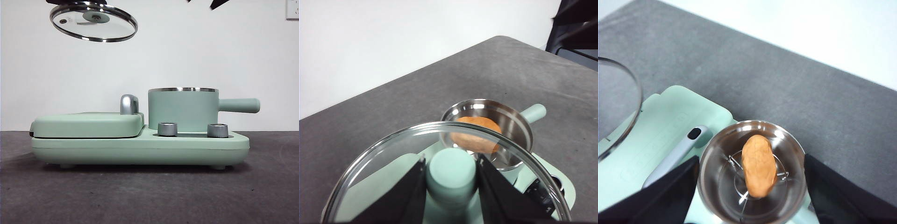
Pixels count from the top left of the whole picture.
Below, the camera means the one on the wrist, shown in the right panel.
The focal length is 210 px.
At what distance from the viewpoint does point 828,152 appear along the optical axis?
0.455 metres

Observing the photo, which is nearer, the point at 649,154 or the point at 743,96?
the point at 649,154

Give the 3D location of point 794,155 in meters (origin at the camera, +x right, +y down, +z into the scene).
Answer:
(0.063, 0.064, 0.304)

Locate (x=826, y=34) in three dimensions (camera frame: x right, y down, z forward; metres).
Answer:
(0.194, -0.201, 0.547)

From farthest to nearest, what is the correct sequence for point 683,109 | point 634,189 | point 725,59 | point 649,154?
point 725,59 → point 683,109 → point 649,154 → point 634,189

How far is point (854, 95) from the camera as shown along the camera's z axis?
0.540 m

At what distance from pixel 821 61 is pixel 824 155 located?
290 mm

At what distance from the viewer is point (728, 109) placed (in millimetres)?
521

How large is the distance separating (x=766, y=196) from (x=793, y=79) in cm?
35.5

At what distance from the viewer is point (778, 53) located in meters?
0.631

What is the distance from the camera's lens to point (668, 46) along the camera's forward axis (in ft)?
2.147

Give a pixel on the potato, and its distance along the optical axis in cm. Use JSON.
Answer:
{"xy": [759, 165], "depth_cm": 29.5}

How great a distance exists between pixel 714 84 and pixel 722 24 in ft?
0.865

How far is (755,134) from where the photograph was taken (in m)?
0.333

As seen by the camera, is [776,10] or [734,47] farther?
[734,47]

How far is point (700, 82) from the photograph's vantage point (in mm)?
570

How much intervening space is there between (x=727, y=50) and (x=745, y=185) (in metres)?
0.437

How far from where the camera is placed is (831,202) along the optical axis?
8.8 cm
